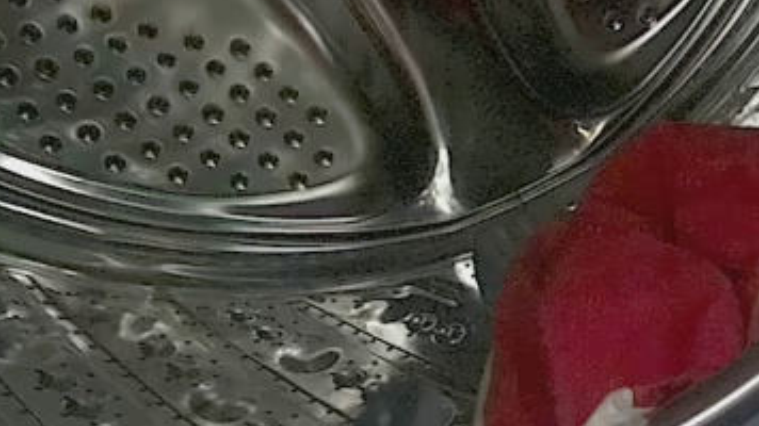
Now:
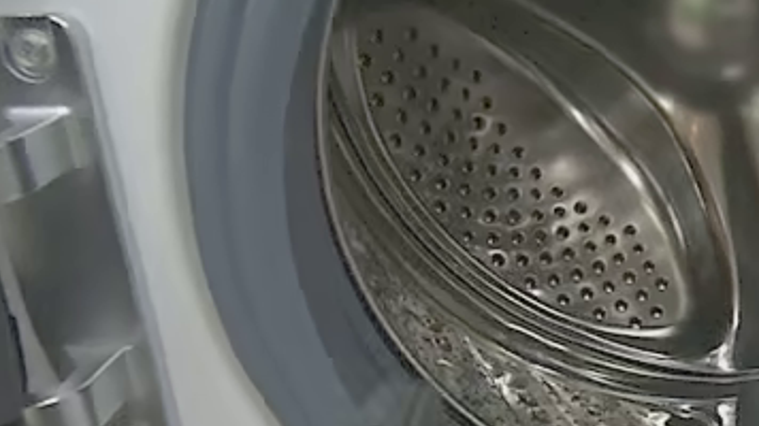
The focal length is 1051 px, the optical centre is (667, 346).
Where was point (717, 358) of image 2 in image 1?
[432, 200]
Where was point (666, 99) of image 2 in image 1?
out of view
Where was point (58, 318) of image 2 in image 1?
out of view
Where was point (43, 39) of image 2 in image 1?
out of view
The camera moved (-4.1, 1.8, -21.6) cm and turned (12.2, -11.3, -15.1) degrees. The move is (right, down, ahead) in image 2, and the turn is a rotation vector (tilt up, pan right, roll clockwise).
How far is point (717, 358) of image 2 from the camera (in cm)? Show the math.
Same point in image 1: (432, 200)
Lens distortion: small
With the camera's turn undone = (432, 200) rotated by (-12.2, 11.3, 15.1) degrees = (658, 396)
Disparity in x = 658 − 717 = -59 px
Pixels from centre = 658 − 667 = -9 px
Depth = (focal length × move right − pixels from centre × move ahead) / disparity = (1051 × (-4.1) − (-9) × (-21.6)) / (-59) = (-4309.1 − 194.4) / (-59) = -4503.5 / (-59) = 76.3 cm
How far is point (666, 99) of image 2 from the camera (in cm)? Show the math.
Same point in image 1: out of view, so can't triangulate
Depth by eye ≈ 68.1 cm
